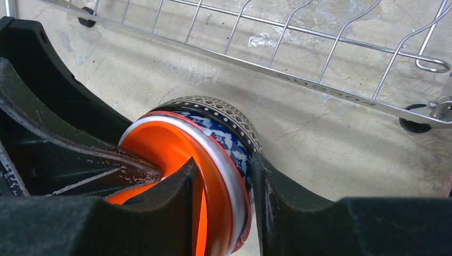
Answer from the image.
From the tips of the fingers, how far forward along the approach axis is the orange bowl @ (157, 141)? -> 0.008 meters.
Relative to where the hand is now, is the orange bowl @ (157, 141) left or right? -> Left.
